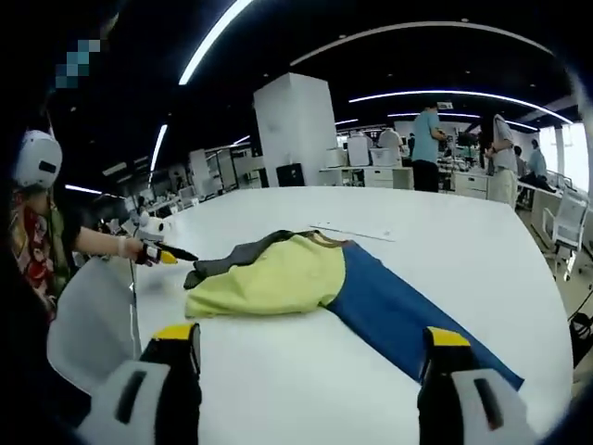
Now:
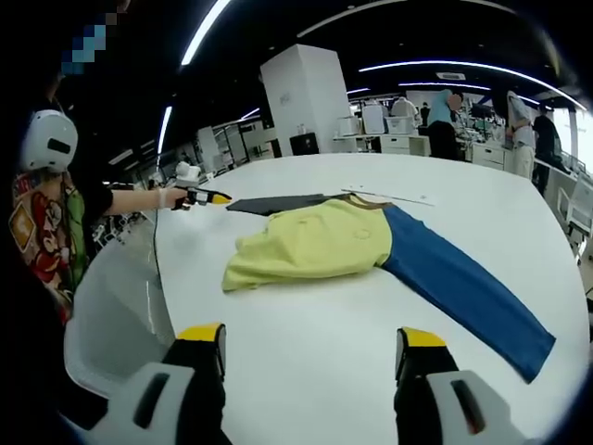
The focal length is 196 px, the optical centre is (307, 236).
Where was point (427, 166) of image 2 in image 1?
[400, 200]
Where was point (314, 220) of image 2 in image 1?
[275, 256]
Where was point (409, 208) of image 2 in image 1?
[369, 245]
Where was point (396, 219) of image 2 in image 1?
[353, 258]
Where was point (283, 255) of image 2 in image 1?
[238, 290]
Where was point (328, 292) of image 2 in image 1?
[272, 327]
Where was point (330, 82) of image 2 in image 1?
[319, 112]
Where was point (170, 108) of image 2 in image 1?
[165, 126]
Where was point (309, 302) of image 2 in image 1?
[253, 335]
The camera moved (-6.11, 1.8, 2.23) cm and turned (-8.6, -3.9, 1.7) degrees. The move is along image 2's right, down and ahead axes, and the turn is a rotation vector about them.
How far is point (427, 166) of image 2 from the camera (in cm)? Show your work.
Match in image 1: (400, 200)
Lens distortion: too large to triangulate
Depth ≈ 70.1 cm
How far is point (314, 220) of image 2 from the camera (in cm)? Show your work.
Match in image 1: (275, 256)
Lens distortion: small
Corrected for the turn = (275, 256) rotated by (8.6, 3.9, -1.7) degrees = (289, 227)
Parallax in x = 289 - 314 = -25 px
Pixels from centre = 289 - 307 = -18 px
Depth = (focal length * move right - pixels from centre * move ahead) / parallax = (196 * (-6.11) - (-18) * 2.23) / (-25) = (-1197.56 - (-40.14)) / (-25) = -1157.42 / (-25) = 46.3 cm
